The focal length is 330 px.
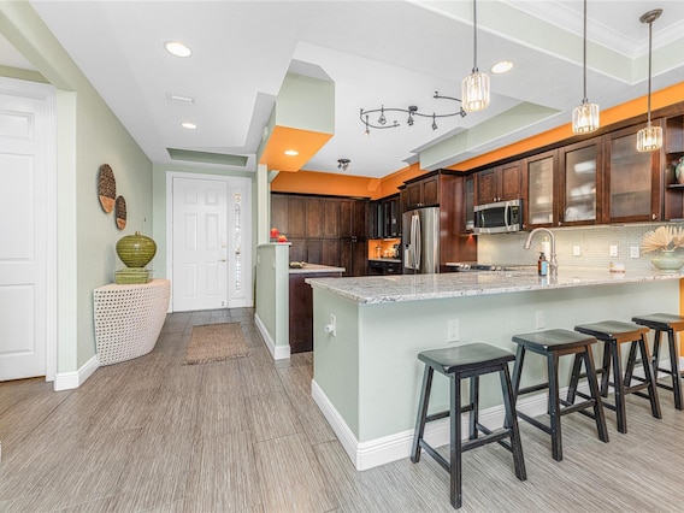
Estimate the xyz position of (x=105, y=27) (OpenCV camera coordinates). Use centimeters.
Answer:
(-149, -145, 219)

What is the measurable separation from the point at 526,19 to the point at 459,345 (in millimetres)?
2314

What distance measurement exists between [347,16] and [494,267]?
3462 mm

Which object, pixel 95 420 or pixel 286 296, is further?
pixel 286 296

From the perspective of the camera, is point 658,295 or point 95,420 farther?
point 658,295

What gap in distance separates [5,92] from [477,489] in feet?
13.8

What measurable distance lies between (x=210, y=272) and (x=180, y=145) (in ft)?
7.44

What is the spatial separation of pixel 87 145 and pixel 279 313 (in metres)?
2.23

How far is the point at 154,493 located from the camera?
5.07 ft

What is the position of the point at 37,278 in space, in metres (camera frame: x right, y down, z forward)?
(-2.42, 0.18, 2.78)

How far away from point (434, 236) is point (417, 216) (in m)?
0.50

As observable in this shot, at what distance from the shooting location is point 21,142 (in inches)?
108

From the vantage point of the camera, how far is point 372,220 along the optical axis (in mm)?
7472

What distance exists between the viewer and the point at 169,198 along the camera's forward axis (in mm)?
5763

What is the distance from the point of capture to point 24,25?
2.01 meters

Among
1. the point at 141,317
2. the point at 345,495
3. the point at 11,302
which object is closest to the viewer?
the point at 345,495

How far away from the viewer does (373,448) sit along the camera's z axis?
171 centimetres

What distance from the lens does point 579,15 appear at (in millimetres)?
2407

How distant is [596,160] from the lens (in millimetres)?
3193

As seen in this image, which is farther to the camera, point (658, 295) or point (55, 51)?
point (658, 295)

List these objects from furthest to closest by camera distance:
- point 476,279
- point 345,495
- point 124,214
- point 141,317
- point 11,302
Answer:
1. point 124,214
2. point 141,317
3. point 11,302
4. point 476,279
5. point 345,495

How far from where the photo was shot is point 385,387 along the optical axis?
5.81ft

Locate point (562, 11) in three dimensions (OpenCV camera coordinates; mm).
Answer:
(1612, -1784, 2361)
